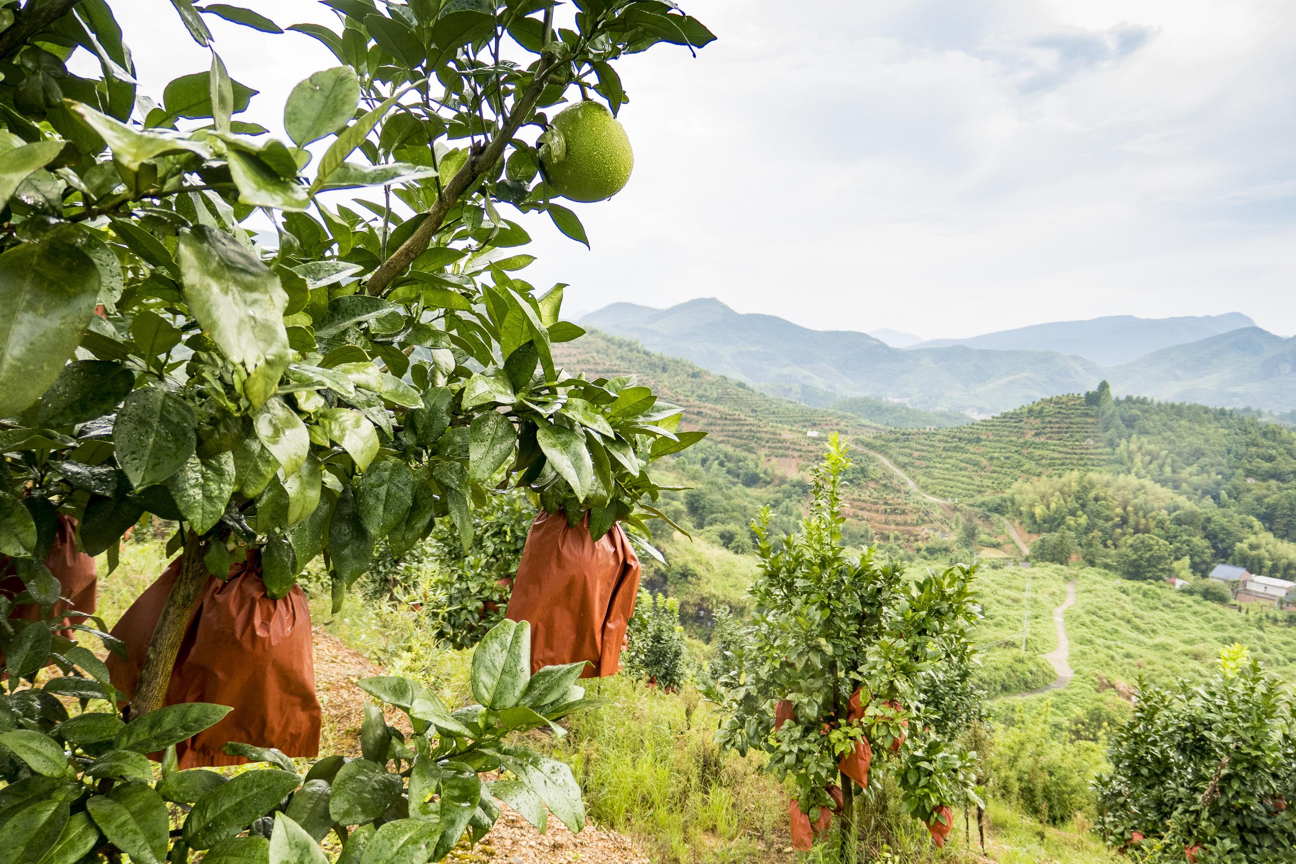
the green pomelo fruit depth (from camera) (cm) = 110.4
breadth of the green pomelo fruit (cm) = 13.0
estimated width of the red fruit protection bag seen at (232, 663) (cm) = 28.9
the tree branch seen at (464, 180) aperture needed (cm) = 2.5
